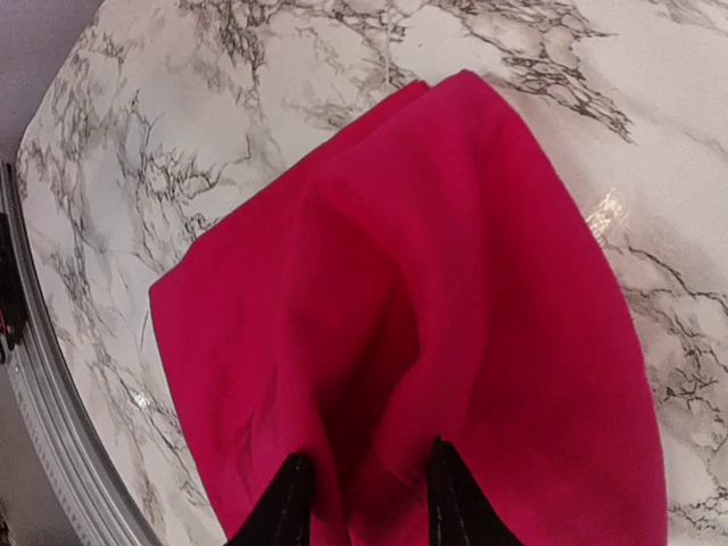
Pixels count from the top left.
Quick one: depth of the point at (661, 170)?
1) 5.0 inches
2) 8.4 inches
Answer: 1) 5.0 inches
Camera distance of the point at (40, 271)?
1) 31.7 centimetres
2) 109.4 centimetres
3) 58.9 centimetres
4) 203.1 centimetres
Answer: 1) 31.7 centimetres
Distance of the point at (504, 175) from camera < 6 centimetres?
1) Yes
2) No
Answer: 2) No
